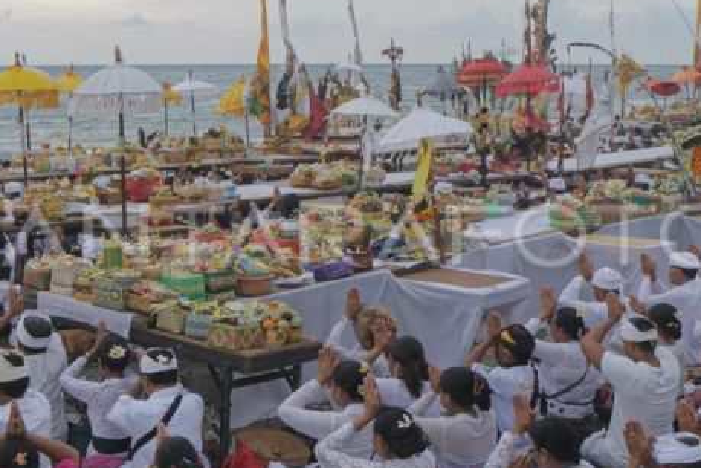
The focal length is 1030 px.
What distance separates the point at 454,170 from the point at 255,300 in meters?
11.2

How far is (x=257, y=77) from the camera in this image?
2271 centimetres

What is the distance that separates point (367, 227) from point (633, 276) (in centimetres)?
334

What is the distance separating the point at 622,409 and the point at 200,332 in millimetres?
3294

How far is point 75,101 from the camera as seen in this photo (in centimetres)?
1293

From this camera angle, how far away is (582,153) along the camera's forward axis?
1688cm

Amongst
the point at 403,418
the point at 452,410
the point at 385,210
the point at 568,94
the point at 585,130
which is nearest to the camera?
the point at 403,418

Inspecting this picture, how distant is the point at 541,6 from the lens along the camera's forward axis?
34.4 meters

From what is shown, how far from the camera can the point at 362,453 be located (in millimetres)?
6106

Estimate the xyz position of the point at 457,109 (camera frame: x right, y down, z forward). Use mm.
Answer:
(3835, -4461, 36955)

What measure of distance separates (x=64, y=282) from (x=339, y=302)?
2561 mm

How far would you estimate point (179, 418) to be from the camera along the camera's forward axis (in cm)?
646

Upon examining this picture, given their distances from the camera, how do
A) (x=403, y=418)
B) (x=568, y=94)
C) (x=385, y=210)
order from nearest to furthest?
(x=403, y=418) < (x=385, y=210) < (x=568, y=94)

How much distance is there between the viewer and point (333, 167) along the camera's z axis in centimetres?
1806

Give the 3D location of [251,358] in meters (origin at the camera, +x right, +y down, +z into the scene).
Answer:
(-0.74, 0.93, 7.74)

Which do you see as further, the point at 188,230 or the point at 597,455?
the point at 188,230

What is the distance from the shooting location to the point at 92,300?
9.25 meters

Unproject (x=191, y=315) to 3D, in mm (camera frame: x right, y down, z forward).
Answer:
(-1270, 654, 8277)

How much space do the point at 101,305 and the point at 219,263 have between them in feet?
3.56

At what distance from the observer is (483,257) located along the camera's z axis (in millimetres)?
11595

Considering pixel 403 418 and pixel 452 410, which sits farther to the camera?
pixel 452 410

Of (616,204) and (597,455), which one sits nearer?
(597,455)

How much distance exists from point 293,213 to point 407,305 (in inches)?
153
